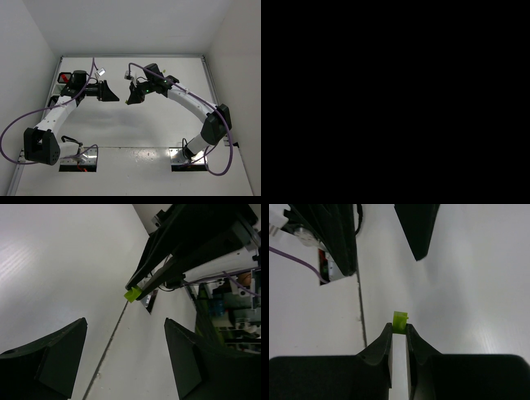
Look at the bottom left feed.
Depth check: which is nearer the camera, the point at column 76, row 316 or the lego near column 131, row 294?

It looks like the lego near column 131, row 294 is nearer.

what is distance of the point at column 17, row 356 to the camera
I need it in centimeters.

I'd estimate 6.3 cm.

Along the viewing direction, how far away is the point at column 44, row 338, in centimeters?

The point at column 44, row 338 sits about 9.7 cm away.

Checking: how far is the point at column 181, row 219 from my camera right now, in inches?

Maybe 5.3 in.

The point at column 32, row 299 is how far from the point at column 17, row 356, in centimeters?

27.8 cm

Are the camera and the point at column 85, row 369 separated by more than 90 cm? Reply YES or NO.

NO.

